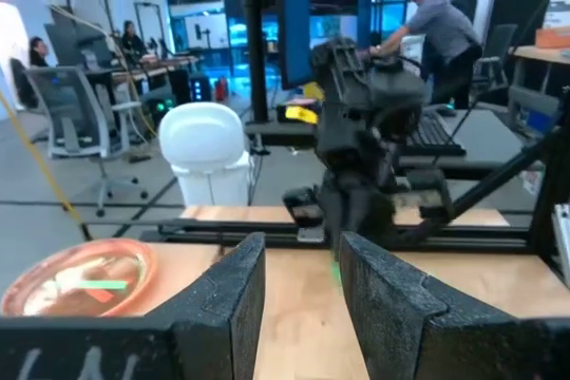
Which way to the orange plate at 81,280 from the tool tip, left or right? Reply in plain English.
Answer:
The orange plate at 81,280 is positioned to the gripper's left.
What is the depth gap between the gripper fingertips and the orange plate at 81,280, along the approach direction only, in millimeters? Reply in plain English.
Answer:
The approach-axis offset between the TCP and the orange plate at 81,280 is 239 mm.
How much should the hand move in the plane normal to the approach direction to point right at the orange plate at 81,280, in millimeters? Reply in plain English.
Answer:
The sideways and vertical offset from the gripper's axis to the orange plate at 81,280 is 235 mm to the left and 174 mm down.
